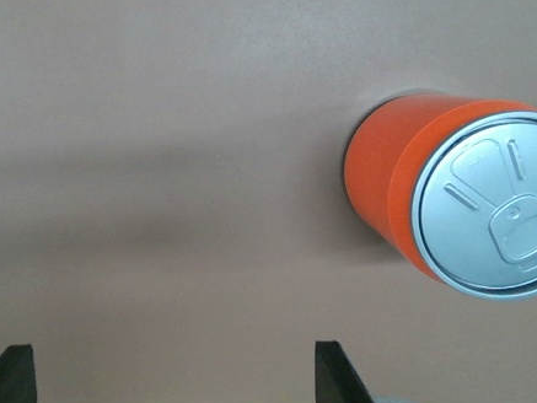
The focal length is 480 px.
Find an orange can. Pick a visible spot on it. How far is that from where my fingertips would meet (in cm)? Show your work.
Where the fingertips would meet: pixel (175, 349), depth: about 16.4 cm
Orange can: pixel (478, 187), depth: about 39.7 cm
Ahead = object depth - fingertip depth = 39.7 - 16.4 = 23.3 cm
Right of the fingertips: about 23.9 cm
Down from the fingertips: about -5.1 cm
Distance = sqrt(ahead^2 + right^2 + down^2) = sqrt(23.3^2 + 23.9^2 + (-5.1)^2) = 33.8 cm
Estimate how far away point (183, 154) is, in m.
0.610
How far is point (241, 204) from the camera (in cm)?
62.0
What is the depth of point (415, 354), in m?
0.653
